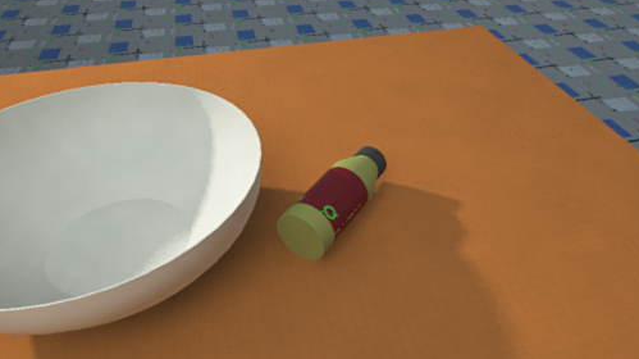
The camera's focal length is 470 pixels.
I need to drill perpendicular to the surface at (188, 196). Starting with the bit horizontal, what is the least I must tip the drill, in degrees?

62

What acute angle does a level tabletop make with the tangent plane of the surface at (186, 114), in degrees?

68

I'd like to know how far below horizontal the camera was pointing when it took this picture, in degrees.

39

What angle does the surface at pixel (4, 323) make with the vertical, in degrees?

9

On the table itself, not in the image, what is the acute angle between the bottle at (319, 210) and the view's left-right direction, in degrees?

57

